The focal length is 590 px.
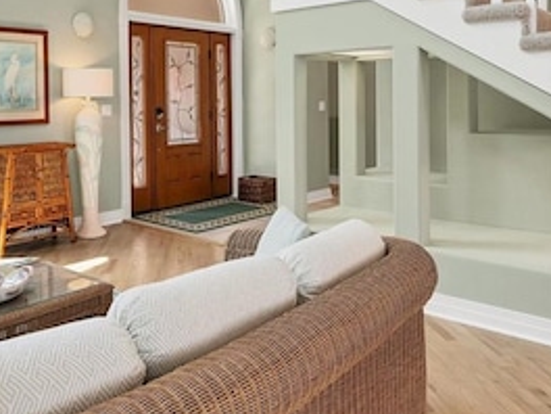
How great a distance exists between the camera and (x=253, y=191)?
660cm

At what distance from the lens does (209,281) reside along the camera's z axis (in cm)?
137

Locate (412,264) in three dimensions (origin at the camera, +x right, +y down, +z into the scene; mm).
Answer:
(391, 156, 1853)

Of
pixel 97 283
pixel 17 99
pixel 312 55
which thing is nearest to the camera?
pixel 97 283

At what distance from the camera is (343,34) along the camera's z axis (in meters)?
3.45

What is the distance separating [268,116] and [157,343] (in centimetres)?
568

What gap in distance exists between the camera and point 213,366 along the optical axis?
3.67ft

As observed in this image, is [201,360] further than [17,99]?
No

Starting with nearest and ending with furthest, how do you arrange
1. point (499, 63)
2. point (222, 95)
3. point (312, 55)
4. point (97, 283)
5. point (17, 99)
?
point (97, 283) < point (499, 63) < point (312, 55) < point (17, 99) < point (222, 95)

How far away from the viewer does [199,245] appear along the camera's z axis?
4.85m

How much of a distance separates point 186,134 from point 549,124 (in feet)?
11.6

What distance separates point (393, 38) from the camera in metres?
3.29

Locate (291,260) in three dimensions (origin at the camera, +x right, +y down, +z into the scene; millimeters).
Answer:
(33, 136, 1651)

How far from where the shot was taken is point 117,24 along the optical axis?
17.3ft

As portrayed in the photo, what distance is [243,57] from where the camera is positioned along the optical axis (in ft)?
22.1

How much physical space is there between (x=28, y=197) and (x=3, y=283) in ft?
7.50

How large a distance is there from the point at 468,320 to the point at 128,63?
3.79 metres

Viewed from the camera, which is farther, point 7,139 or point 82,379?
point 7,139

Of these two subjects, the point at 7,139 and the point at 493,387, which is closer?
the point at 493,387

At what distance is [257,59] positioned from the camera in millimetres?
6683

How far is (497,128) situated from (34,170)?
3.54 meters

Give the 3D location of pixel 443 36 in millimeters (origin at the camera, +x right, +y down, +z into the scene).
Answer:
(872, -911, 3147)

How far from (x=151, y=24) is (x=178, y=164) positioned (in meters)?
1.55
